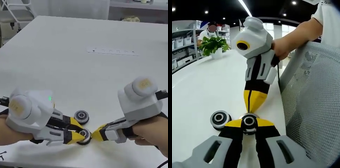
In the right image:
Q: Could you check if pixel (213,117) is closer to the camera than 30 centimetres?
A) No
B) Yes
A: B
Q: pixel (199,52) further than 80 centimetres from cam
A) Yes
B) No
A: A
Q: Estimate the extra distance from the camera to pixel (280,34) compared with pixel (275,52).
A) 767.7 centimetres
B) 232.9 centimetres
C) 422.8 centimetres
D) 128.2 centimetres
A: C
